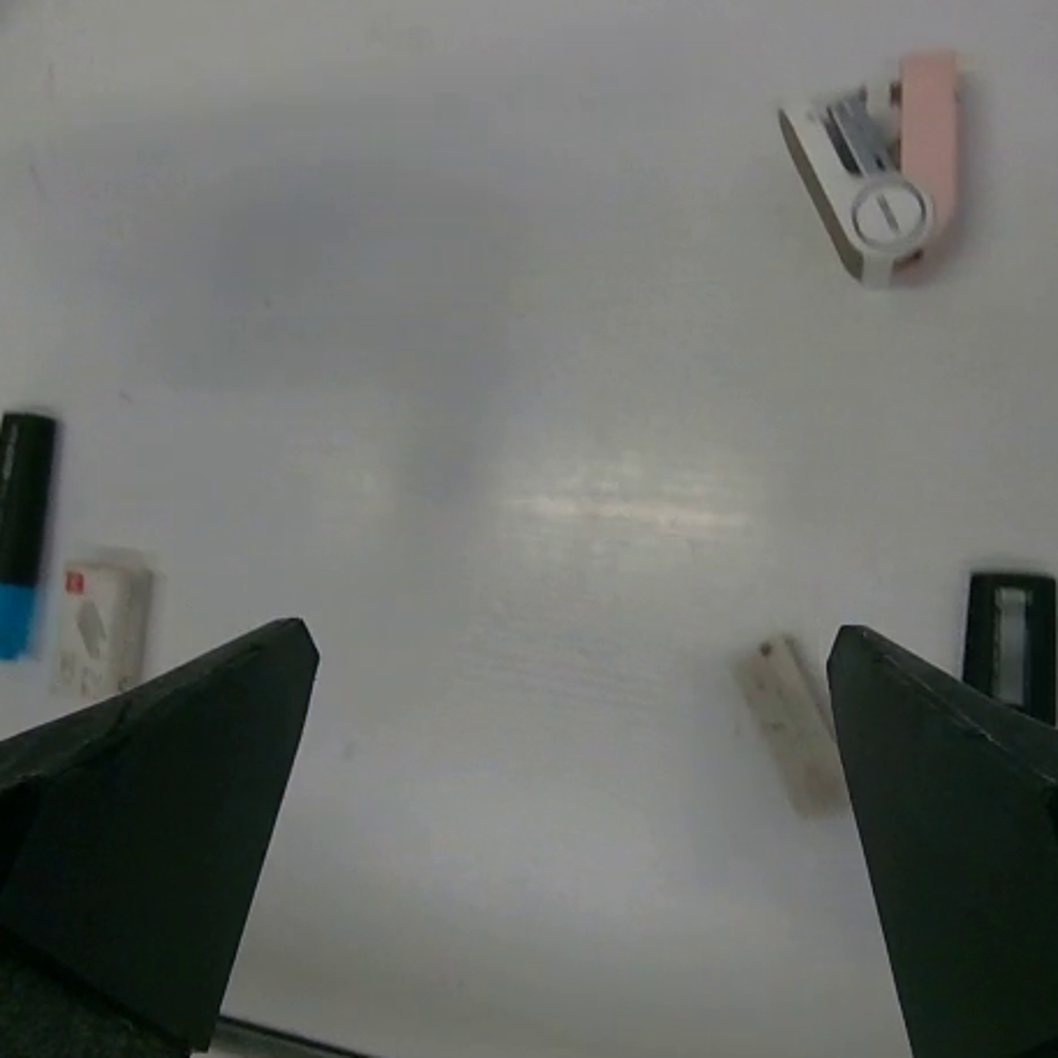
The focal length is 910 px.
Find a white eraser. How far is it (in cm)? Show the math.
Position in the image: (105, 593)
Opposite edges: (58, 625), (145, 633)
Size in pixels = √((145 - 58)² + (633 - 625)²) = 87 px
Real size ≈ 3.4 cm
Depth = focal length × real size / size in pixels = 910 × 3.4 / 87 = 35.6 cm
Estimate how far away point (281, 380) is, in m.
0.355
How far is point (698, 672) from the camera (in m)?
0.301
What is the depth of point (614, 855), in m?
0.306
